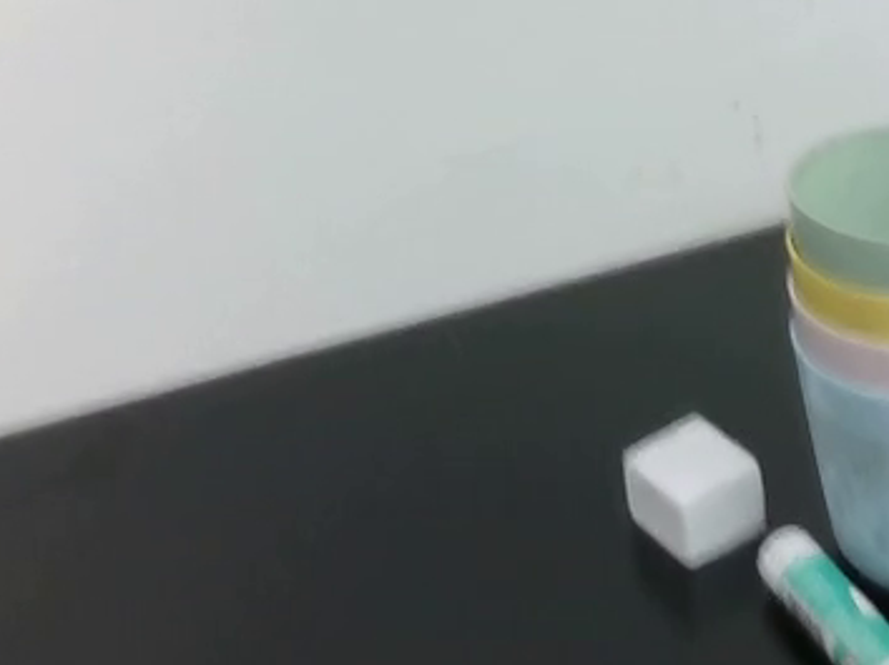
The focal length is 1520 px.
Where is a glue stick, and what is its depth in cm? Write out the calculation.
Location: (860, 623)
Opposite edges: (831, 662), (883, 614)
Size in the image = √((883 - 831)² + (662 - 614)²) = 71 px
Physical size ≈ 2.1 cm
Distance from the camera = focal length × physical size / size in the image = 1520 × 2.1 / 71 = 45.0 cm
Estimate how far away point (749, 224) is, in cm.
74.4
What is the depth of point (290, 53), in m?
0.637
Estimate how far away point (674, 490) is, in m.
0.517
